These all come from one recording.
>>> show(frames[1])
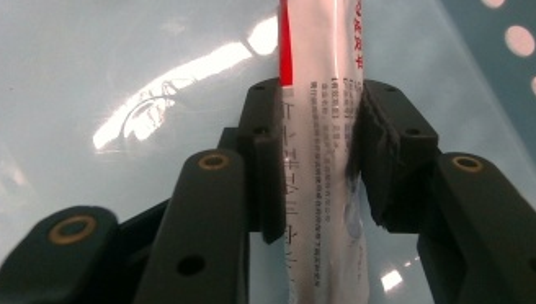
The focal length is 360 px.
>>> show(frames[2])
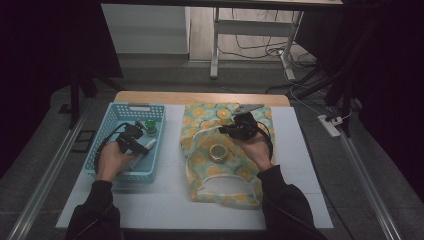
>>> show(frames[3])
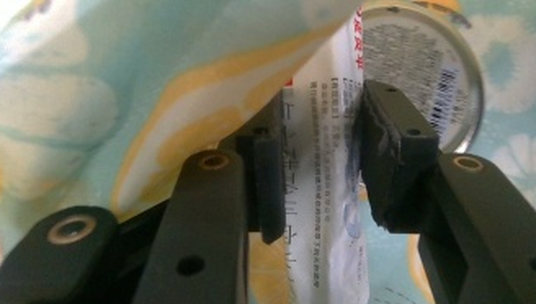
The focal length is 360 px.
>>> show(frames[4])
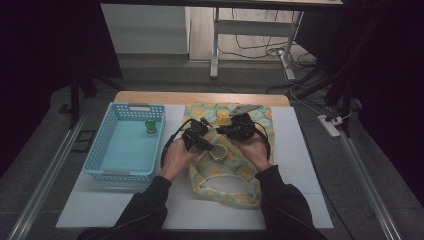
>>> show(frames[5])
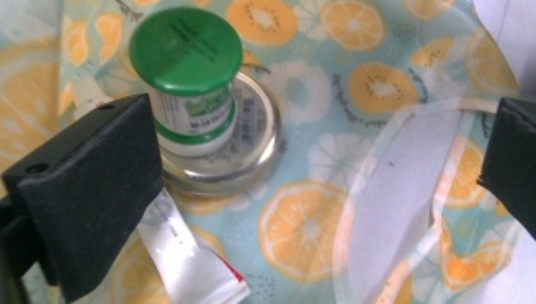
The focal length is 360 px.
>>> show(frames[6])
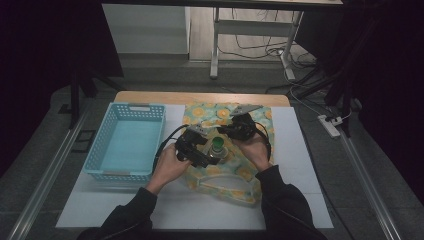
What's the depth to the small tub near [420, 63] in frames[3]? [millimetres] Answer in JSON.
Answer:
{"result_mm": 124}
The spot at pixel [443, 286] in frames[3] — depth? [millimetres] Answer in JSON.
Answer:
{"result_mm": 71}
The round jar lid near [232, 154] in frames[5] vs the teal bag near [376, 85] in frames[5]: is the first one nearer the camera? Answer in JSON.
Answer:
{"result": true}
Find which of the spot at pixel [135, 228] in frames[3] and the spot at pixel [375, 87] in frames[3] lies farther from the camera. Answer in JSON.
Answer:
{"result": "spot at pixel [375, 87] in frames[3]"}
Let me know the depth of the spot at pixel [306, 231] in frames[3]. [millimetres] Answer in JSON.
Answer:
{"result_mm": 95}
